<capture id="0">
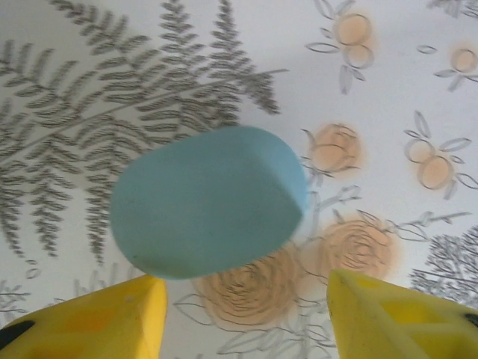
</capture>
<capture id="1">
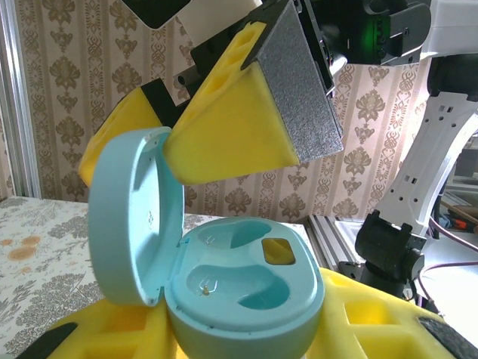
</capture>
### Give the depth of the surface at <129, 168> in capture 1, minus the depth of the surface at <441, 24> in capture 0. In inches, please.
-1.7 inches.

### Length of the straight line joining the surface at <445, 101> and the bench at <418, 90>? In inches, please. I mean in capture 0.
0.4 inches.

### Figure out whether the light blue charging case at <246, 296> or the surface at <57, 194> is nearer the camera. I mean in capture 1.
The light blue charging case at <246, 296>.

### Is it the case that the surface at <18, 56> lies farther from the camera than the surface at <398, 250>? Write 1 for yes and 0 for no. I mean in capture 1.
1

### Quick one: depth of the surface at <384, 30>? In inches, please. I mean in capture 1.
8.1 inches.

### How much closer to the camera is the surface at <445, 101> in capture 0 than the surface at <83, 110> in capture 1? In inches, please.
23.1 inches.

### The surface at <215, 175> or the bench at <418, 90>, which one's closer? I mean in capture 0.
The surface at <215, 175>.

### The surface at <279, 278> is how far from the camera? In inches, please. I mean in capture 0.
4.3 inches.

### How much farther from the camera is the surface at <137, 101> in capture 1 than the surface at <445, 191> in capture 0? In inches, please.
2.4 inches.

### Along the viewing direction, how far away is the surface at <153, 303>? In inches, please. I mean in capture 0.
3.2 inches.

